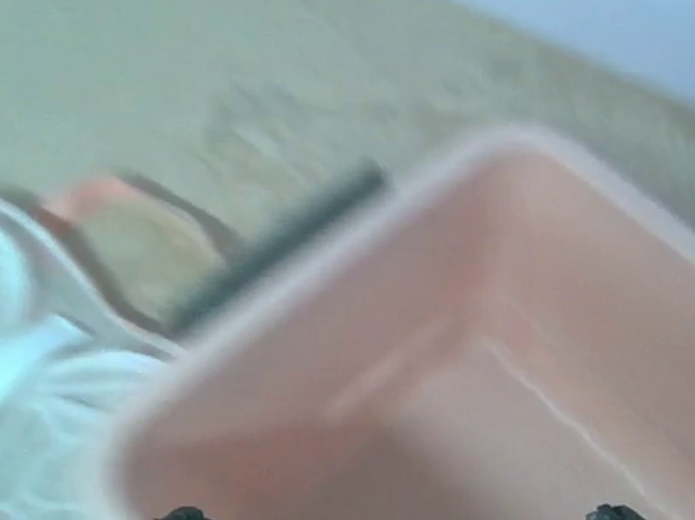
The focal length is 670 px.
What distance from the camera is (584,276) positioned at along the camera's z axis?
0.276 meters

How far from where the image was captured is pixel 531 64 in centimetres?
48.3

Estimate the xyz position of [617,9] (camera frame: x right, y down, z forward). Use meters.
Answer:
(0.179, -0.166, 0.443)

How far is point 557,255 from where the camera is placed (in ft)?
0.928

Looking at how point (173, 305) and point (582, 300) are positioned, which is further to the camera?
point (173, 305)

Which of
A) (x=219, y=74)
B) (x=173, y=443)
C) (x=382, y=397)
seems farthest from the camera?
(x=219, y=74)

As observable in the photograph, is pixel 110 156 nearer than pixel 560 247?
No

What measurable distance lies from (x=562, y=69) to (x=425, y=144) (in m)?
0.121

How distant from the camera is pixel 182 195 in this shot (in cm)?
43.8

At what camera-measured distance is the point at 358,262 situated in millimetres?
244

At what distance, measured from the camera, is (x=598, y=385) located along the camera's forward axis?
0.324 m

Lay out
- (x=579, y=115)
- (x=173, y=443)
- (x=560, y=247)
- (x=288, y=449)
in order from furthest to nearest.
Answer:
(x=579, y=115)
(x=288, y=449)
(x=560, y=247)
(x=173, y=443)

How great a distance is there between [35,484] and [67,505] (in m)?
0.021

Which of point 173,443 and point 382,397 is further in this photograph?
point 382,397

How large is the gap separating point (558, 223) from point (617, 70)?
0.855ft

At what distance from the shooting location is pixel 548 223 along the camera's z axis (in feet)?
0.896

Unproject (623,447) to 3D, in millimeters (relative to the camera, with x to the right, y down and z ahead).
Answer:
(144, 97, 332)

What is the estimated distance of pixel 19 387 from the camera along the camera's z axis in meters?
0.351

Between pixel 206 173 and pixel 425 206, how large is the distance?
23.1cm

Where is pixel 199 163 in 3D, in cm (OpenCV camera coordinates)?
(-9.6, -6.2, 45.1)

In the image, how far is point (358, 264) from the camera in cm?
24.5

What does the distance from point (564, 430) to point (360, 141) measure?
0.228m

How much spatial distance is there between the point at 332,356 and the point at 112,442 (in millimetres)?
98
